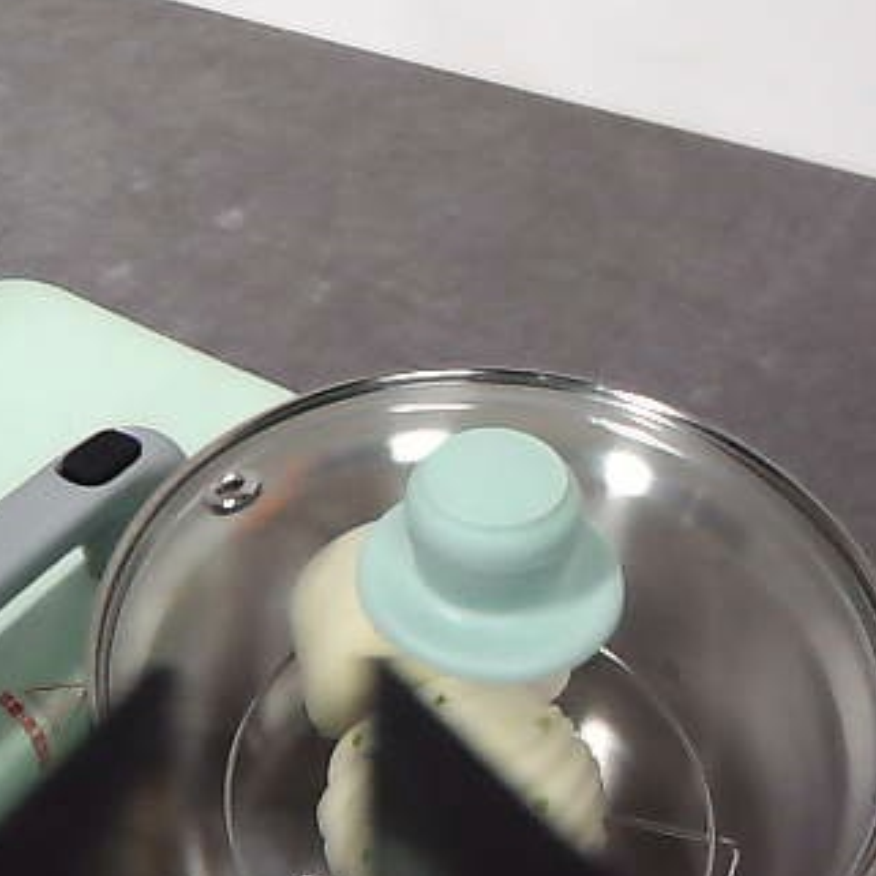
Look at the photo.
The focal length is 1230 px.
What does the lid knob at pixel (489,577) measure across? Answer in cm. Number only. 4.3
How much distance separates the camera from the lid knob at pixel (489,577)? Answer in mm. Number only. 216
